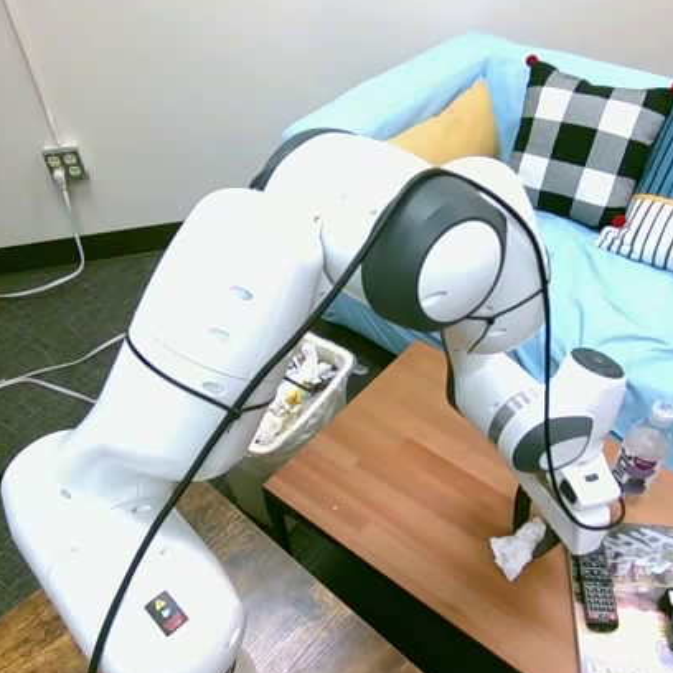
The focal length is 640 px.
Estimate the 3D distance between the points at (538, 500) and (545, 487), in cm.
2.9
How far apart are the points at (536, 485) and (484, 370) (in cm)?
22.1
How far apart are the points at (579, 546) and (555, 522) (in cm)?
5.4
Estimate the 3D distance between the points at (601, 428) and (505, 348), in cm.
26.5
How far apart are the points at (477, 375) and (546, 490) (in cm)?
21.6
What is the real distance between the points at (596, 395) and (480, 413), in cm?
13.4
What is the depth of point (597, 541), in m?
0.829
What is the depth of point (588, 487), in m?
0.802
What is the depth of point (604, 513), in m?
0.813
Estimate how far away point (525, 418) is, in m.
0.728
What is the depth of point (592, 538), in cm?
82.1
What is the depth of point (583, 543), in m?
0.820
